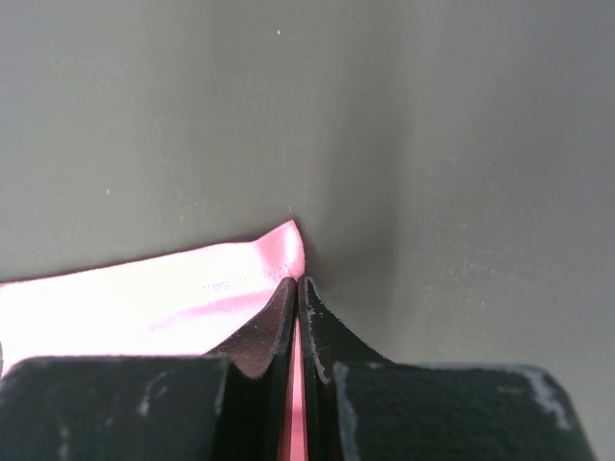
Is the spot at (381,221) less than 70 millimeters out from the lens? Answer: no
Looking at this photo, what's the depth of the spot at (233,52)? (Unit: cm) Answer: 12.7 centimeters
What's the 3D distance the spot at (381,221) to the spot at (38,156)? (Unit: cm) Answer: 14.4 centimeters
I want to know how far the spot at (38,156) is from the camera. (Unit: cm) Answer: 15.7 centimeters
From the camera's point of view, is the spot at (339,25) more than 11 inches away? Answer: no
